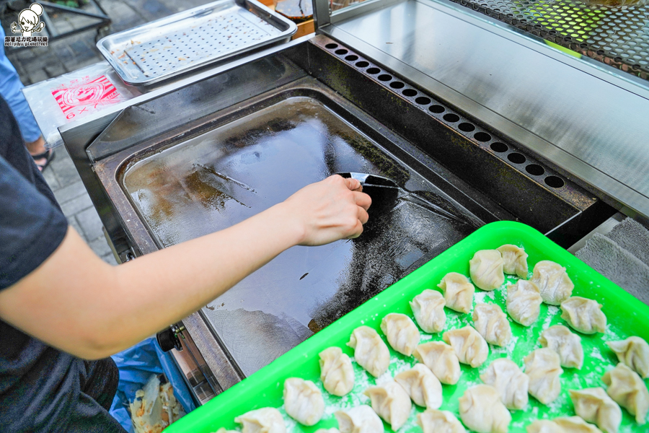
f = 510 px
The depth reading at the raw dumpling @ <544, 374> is 54.9 cm.
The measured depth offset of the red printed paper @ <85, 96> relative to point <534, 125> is 21.7 cm.
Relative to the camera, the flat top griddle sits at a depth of 81.3 cm.
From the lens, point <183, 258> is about 48.7 cm away.
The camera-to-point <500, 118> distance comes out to 75.3 cm.
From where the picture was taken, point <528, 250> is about 65.6 cm away.
